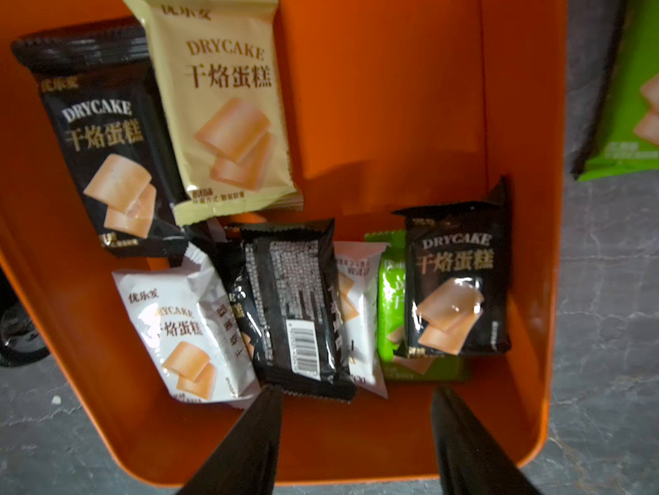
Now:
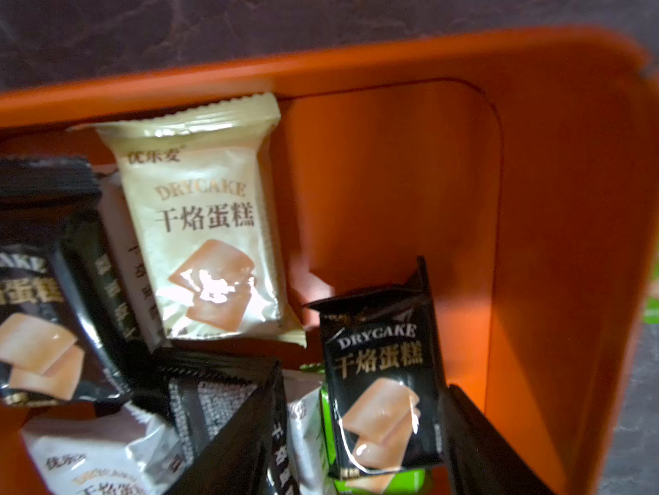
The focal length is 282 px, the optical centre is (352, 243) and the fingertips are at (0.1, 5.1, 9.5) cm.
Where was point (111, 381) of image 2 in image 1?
[176, 221]
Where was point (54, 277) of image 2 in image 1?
[137, 118]
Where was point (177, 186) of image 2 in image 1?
[206, 43]
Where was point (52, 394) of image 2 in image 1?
[134, 233]
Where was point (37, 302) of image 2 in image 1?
[125, 143]
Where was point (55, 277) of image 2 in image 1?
[138, 117]
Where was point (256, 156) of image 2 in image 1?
[269, 22]
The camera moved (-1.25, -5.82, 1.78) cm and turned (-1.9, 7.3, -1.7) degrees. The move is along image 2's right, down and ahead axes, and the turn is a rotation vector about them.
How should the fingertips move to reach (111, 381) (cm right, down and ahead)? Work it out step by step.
In image 1: (176, 221)
Lens distortion: small
With the camera's turn undone = (176, 221) rotated by (1.9, -7.3, 1.7) degrees = (122, 203)
Disparity in y = 203 - 381 = -178 px
Pixels from centre = 203 - 243 = -40 px
Depth = (focal length * move down - pixels from centre * move ahead) / disparity = (282 * (-5.82) - (-40) * 1.78) / (-178) = (-1641.24 - (-71.2)) / (-178) = -1570.04 / (-178) = 8.8 cm
Right of the camera: about -7.6 cm
Down from the camera: about 4.0 cm
Offset = (right, down, depth) - fingertips = (-7.6, 4.0, 8.8) - (0.1, 5.1, 9.5) = (-7.7, -1.1, -0.7) cm
If I closed now, would that point be between the fingertips? no
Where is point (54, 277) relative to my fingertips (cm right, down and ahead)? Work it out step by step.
In image 1: (137, 118)
Lens distortion: small
With the camera's turn undone = (137, 118) rotated by (1.9, -7.3, 1.7) degrees = (74, 83)
Disparity in y = 83 - 277 = -194 px
Pixels from centre = 83 - 243 = -160 px
Depth = (focal length * move down - pixels from centre * move ahead) / disparity = (282 * (-5.82) - (-160) * 1.78) / (-194) = (-1641.24 - (-284.8)) / (-194) = -1356.44 / (-194) = 7.0 cm
Right of the camera = (x - centre x) * depth / focal length = (54 - 352) * 7.0 / 282 = -7.4 cm
Down from the camera = (y - centre y) * depth / focal length = (277 - 243) * 7.0 / 282 = 0.8 cm
Offset = (right, down, depth) - fingertips = (-7.4, 0.8, 7.0) - (0.1, 5.1, 9.5) = (-7.5, -4.3, -2.5) cm
If I closed now, would that point be between the fingertips? no
